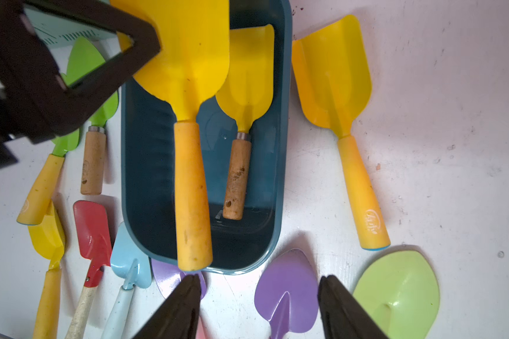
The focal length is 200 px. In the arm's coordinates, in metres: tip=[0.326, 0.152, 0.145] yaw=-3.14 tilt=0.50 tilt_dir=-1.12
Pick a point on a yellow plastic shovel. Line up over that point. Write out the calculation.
Yellow plastic shovel: pixel (332, 78)
Where the gripper would land: (292, 220)
Error right in the picture ≈ 0.041 m
Error up in the picture ≈ 0.142 m
Picture right, in the arm's axes = (cos(yaw), sin(yaw)) = (cos(-3.14), sin(-3.14)) = (-1.000, -0.002)
Picture up, in the arm's axes = (-sin(yaw), cos(yaw)) = (0.002, -1.000)
Move = error right × picture right + error up × picture up = 0.041 × (-1.000, -0.002) + 0.142 × (0.002, -1.000) = (-0.041, -0.142) m
Goal = tip + move = (0.326, 0.152) + (-0.041, -0.142) = (0.285, 0.010) m
Length of the move = √((-0.041)² + (-0.142)²) = 0.148 m
Already lined up (within 0.02 m)? 0.148 ≥ 0.02, so no
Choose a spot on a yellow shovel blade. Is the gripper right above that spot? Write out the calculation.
Yellow shovel blade: pixel (46, 233)
Where the gripper would land: (292, 220)
Error right in the picture ≈ -0.383 m
Error up in the picture ≈ -0.040 m
Picture right, in the arm's axes = (cos(yaw), sin(yaw)) = (cos(-3.14), sin(-3.14)) = (-1.000, -0.002)
Picture up, in the arm's axes = (-sin(yaw), cos(yaw)) = (0.002, -1.000)
Move = error right × picture right + error up × picture up = -0.383 × (-1.000, -0.002) + (-0.040) × (0.002, -1.000) = (0.383, 0.041) m
Goal = tip + move = (0.326, 0.152) + (0.383, 0.041) = (0.709, 0.193) m
Length of the move = √(0.383² + 0.041²) = 0.385 m
Lined up (within 0.02 m)? 0.385 ≥ 0.02, so no
